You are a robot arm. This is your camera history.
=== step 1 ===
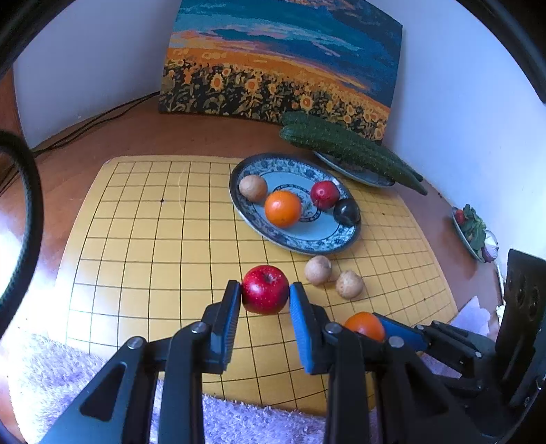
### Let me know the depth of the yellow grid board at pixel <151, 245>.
Maybe 0.152 m.

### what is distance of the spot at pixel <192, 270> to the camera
It's roughly 0.151 m from the lens.

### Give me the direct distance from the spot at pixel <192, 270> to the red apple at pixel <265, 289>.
Roughly 0.070 m in a straight line.

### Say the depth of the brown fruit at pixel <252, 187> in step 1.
It's roughly 0.194 m from the lens.

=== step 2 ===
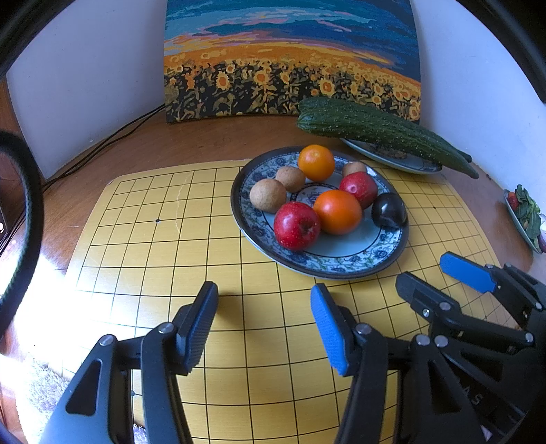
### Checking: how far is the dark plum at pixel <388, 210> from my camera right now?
The camera is 0.143 m from the dark plum at pixel <388, 210>.

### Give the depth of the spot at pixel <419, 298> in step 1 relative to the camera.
The spot at pixel <419, 298> in step 1 sits about 0.197 m away.

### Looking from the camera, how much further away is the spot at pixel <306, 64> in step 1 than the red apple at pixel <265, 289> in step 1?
The spot at pixel <306, 64> in step 1 is farther by 0.212 m.

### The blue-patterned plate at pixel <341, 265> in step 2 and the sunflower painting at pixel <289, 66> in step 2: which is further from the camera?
Probably the sunflower painting.

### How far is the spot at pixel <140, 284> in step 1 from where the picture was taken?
Around 0.129 m.

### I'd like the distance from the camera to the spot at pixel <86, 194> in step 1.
0.163 m, roughly.

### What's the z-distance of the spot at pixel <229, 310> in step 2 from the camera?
Its depth is about 0.117 m.

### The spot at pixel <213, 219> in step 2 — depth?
About 0.163 m.

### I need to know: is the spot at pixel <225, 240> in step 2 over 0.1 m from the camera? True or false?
True.

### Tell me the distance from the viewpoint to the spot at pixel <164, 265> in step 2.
Roughly 0.133 m.

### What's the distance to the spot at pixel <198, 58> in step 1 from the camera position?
I'd say 0.274 m.

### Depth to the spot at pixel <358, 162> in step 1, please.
0.287 m, roughly.

